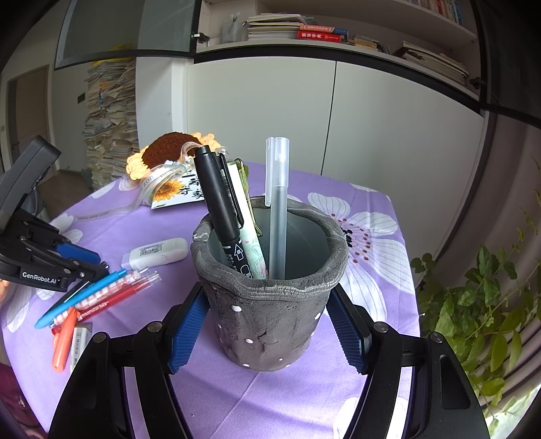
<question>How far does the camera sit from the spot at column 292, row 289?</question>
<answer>Around 0.07 m</answer>
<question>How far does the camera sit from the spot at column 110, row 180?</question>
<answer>Around 1.09 m</answer>
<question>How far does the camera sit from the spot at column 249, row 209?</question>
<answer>Around 0.10 m</answer>
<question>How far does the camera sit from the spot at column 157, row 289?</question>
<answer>Around 0.17 m</answer>
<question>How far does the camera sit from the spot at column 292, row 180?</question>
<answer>Around 0.40 m</answer>
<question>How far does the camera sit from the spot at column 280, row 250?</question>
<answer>Around 0.11 m</answer>
